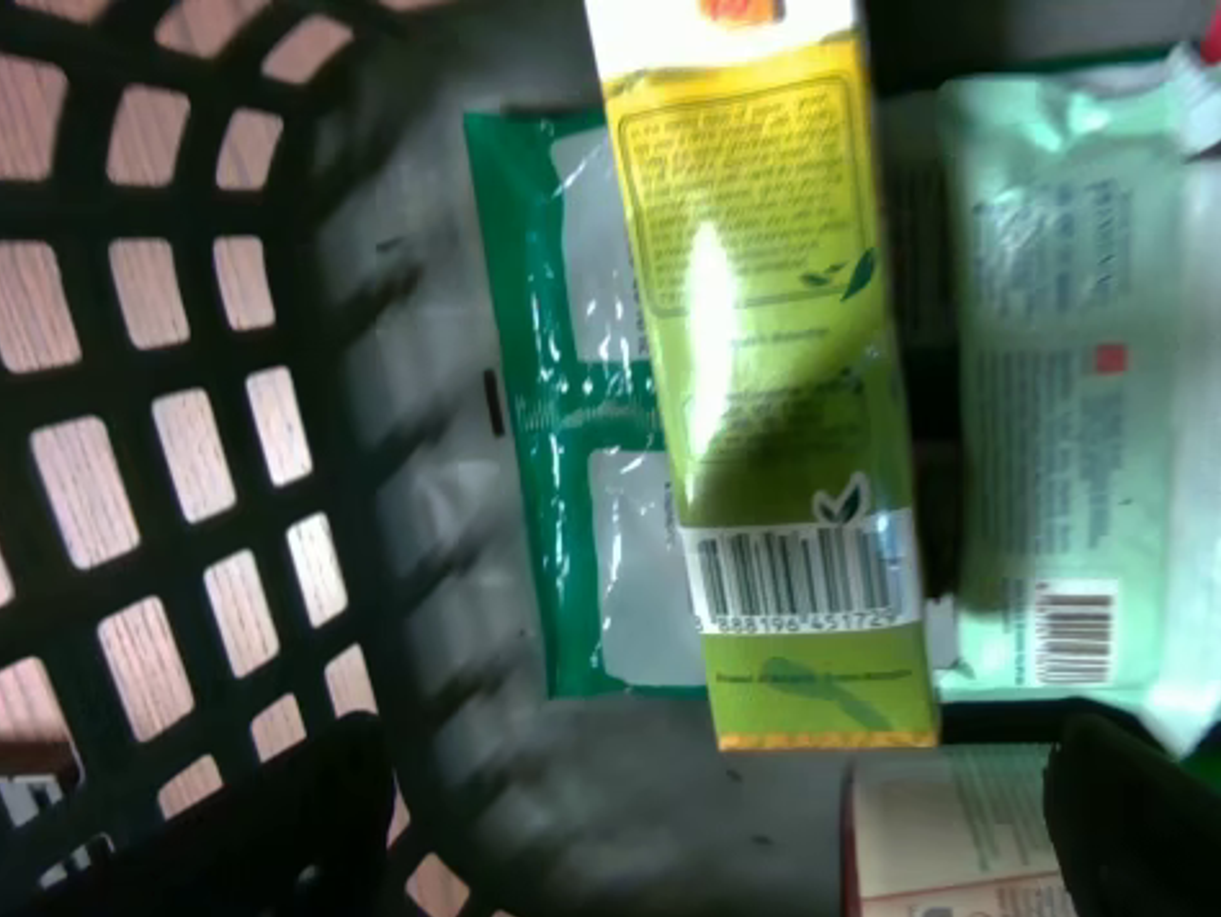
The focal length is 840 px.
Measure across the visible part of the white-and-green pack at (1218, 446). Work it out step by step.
Actual size: about 12.1 cm
Edge pixels: (1218, 68), (1218, 717)
Size in the image = 717 - 68 = 649 px
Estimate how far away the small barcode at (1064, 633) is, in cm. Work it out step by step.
Actual size: about 1.5 cm
Edge pixels: (1034, 633), (1111, 633)
Size in the image = 1111 - 1034 = 77 px
Depth = focal length * actual size / size in the image = 840 * 1.5 / 77 = 16.4 cm
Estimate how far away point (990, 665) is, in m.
0.177
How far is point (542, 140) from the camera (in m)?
0.176
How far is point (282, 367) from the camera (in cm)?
19.0
